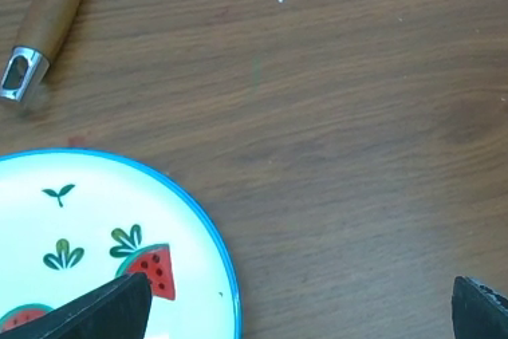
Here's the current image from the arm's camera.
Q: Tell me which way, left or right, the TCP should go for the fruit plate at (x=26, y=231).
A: left
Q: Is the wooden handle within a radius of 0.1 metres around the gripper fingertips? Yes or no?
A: no
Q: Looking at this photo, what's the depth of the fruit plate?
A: 0.292 metres
